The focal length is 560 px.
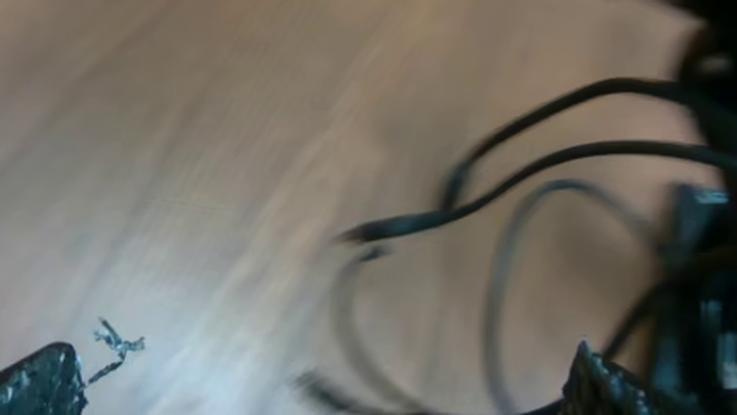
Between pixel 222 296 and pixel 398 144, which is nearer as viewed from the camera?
pixel 222 296

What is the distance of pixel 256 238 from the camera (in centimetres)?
48.0

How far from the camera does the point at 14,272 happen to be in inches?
16.29

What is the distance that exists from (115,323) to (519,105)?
1.537 ft

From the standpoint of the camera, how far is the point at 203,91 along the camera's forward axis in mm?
527

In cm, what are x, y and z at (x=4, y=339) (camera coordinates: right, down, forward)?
(-26.8, 9.7, 39.3)

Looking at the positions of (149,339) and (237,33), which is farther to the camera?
(237,33)

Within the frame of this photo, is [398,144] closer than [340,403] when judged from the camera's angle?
No

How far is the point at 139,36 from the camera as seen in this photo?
53.4cm

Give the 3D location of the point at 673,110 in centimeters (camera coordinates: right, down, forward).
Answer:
(37.0, -11.9, 69.4)

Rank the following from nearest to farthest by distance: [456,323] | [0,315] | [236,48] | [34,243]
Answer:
[0,315] < [34,243] < [456,323] < [236,48]

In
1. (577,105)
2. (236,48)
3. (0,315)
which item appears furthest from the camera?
(577,105)

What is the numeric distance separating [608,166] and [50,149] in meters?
0.564

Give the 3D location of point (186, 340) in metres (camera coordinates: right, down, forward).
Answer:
(-0.142, 0.104, 0.429)

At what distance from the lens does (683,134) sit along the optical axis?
0.681m

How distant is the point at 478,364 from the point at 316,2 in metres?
0.417

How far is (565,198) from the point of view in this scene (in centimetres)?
58.9

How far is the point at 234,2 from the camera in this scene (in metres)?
0.585

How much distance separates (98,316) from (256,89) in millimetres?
258

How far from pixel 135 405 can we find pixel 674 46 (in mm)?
762

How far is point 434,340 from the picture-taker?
0.486 m

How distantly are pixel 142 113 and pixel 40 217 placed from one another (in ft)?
0.423

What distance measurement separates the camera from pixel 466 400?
0.471m
